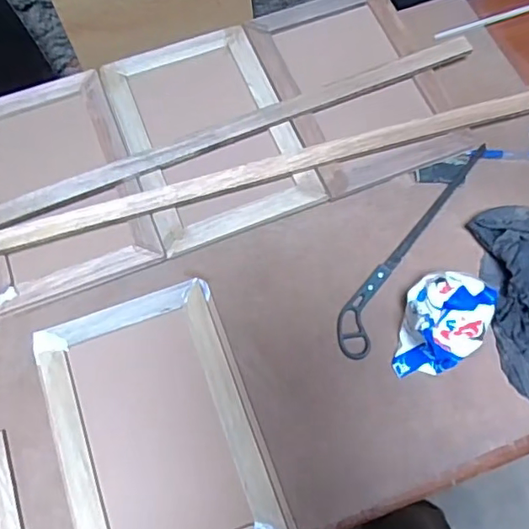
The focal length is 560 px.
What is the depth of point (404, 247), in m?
0.669
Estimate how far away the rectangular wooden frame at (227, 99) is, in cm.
71.5
